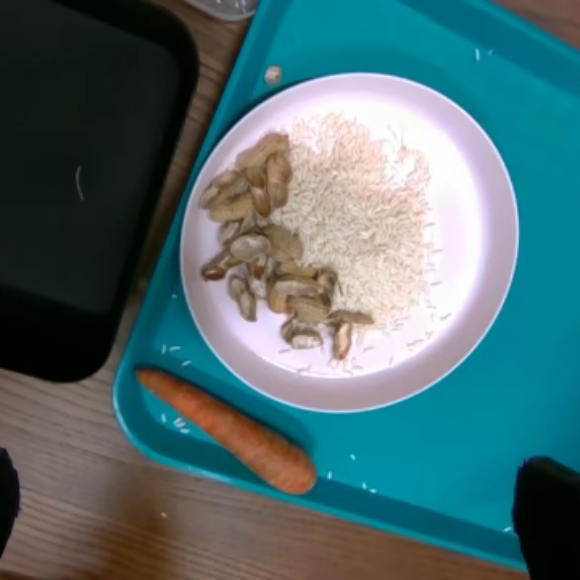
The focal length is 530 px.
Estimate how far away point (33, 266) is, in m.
0.286
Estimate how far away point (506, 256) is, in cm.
29.6
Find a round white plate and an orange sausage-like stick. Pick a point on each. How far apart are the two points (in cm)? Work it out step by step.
Round white plate: pixel (400, 361), depth: about 32.2 cm
Orange sausage-like stick: pixel (271, 456), depth: about 30.7 cm
Difference in the image plane: about 9.6 cm
Depth difference = 32.2 - 30.7 = 1.5 cm
Distance = sqrt(difference in the image plane^2 + depth difference^2) = sqrt(9.6^2 + 1.5^2) = 9.7 cm
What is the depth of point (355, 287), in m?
0.296
